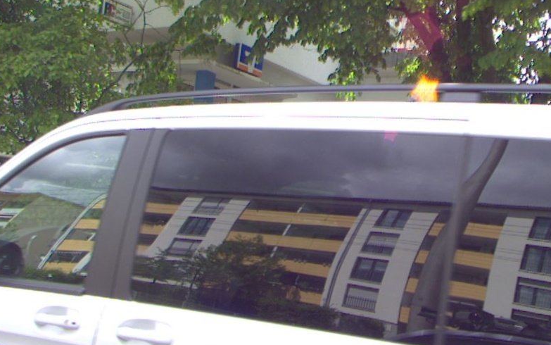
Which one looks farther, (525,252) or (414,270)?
(414,270)

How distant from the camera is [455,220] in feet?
5.54

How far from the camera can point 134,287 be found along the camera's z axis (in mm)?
2331

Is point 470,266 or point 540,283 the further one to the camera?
point 470,266

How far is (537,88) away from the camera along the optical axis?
1.75 metres

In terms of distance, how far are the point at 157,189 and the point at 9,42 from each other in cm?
608

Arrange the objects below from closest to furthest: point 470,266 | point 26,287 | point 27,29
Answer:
point 470,266 → point 26,287 → point 27,29

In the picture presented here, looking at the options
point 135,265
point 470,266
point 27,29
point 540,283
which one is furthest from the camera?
point 27,29

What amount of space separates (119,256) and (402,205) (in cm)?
104

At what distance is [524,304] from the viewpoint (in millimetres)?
1552

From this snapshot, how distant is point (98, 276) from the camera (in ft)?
7.80

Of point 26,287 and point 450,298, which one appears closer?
point 450,298

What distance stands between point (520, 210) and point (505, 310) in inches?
9.7

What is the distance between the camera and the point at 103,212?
252 cm

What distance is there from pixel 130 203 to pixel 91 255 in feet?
0.79

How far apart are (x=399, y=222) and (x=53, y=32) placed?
6917 millimetres

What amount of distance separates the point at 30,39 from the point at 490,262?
7199 millimetres

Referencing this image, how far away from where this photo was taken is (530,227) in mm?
1600

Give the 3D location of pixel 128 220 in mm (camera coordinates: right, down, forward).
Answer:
(-481, 159, 2364)

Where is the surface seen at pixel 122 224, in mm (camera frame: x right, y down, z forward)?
(-505, 175, 2390)

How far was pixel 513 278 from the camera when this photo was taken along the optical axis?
5.15 feet

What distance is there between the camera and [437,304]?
5.53 ft

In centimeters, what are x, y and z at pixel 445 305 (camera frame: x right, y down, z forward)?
(42, 32, 167)
